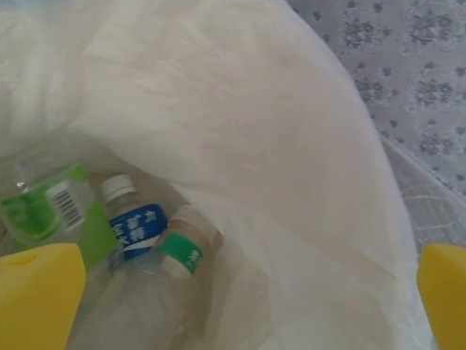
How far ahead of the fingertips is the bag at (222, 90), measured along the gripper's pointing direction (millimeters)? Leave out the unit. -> 135
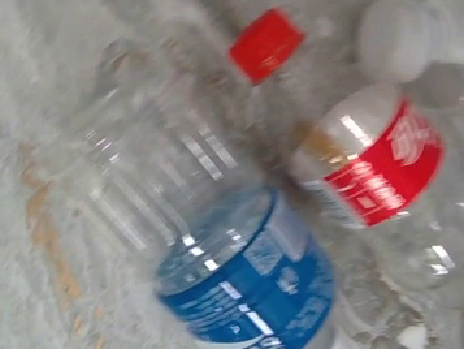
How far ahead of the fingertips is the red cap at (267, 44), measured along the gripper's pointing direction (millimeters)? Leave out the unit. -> 127
